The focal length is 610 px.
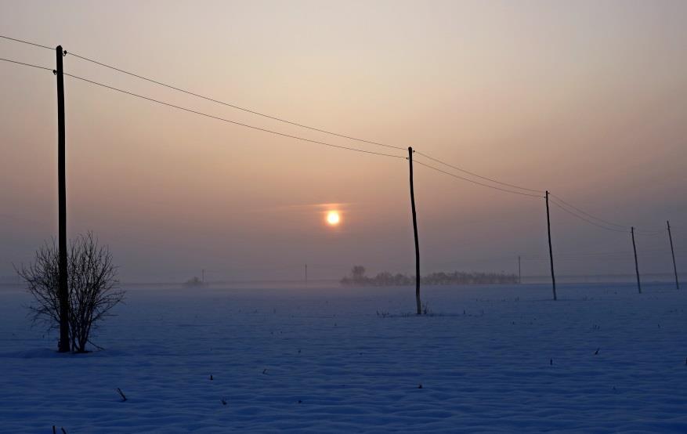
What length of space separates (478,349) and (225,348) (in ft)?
26.1

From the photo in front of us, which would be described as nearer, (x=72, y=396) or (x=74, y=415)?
(x=74, y=415)

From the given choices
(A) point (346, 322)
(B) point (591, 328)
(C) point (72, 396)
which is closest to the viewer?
(C) point (72, 396)

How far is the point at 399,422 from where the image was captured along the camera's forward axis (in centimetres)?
891

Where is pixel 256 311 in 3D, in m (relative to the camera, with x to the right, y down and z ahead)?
(-6.30, 6.84, 44.03)

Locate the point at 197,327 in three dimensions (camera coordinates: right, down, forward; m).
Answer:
(-6.86, 5.19, 28.48)

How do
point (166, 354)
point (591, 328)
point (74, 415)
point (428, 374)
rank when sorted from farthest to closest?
1. point (591, 328)
2. point (166, 354)
3. point (428, 374)
4. point (74, 415)

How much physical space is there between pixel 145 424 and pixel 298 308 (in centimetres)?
4001

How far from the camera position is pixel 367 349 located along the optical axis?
1836 cm

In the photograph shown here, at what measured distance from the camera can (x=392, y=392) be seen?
37.2ft

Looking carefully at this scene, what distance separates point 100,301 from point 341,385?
10.8 meters

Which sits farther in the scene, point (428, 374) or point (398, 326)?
point (398, 326)

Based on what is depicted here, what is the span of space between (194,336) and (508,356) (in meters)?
12.9

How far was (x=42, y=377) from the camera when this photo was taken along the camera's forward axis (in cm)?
1377

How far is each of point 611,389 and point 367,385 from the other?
4.58m

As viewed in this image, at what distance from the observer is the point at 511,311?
124 feet

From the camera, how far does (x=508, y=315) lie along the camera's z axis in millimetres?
33781

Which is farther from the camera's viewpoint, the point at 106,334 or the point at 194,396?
the point at 106,334

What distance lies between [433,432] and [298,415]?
2324 mm

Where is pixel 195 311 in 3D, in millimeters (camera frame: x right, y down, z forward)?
(-10997, 7011, 45156)

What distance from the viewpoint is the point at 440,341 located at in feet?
65.9

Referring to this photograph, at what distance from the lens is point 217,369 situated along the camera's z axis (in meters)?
14.9

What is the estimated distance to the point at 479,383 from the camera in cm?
1220
